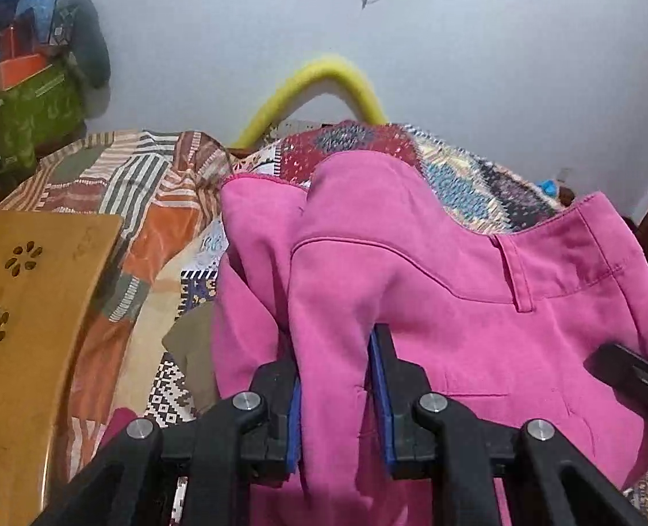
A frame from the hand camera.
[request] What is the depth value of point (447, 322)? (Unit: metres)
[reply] 0.133 m
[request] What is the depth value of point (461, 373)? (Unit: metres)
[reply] 0.129 m
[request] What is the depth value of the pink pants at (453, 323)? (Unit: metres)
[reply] 0.136 m
